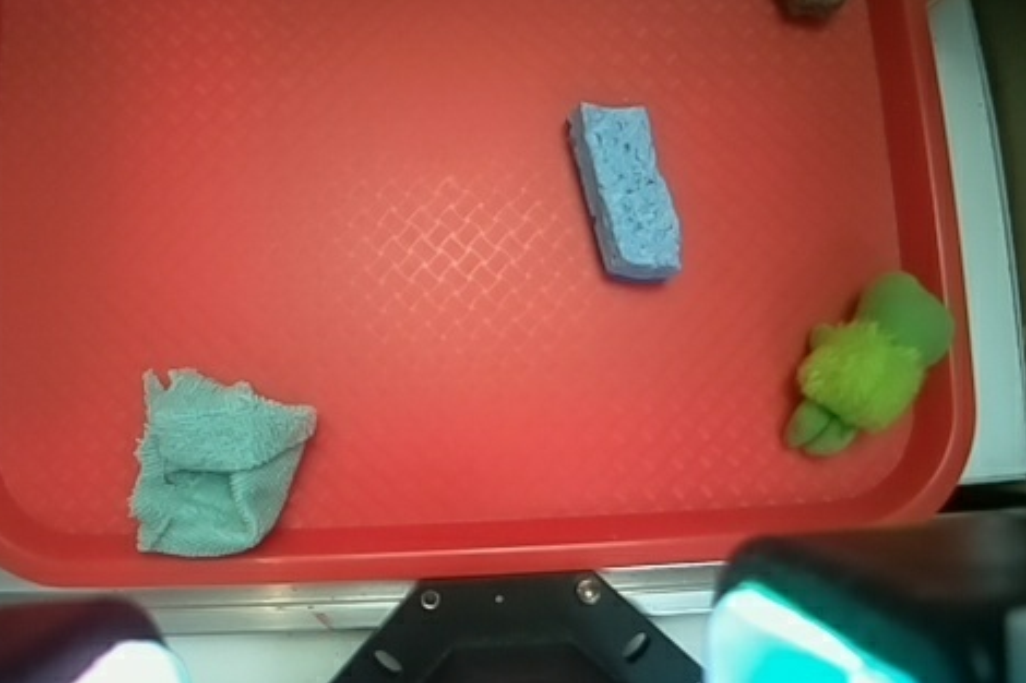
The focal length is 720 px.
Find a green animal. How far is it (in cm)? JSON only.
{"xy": [863, 374], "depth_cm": 26.6}
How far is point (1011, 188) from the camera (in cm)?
30.0
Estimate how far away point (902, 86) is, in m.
0.29
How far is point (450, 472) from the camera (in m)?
0.28
